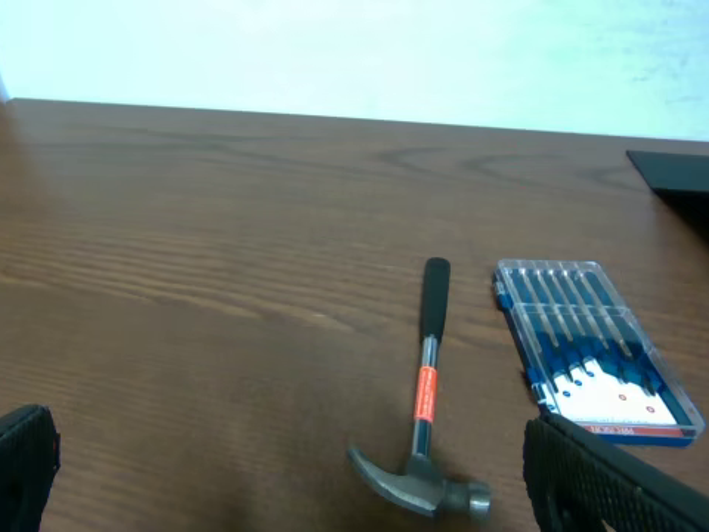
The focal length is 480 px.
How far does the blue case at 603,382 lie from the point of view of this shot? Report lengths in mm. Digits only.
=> 263
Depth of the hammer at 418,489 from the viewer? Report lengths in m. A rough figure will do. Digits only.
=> 0.21
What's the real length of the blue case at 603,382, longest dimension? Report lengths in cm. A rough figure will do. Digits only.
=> 13
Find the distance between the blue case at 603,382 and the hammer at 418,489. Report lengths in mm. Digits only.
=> 132
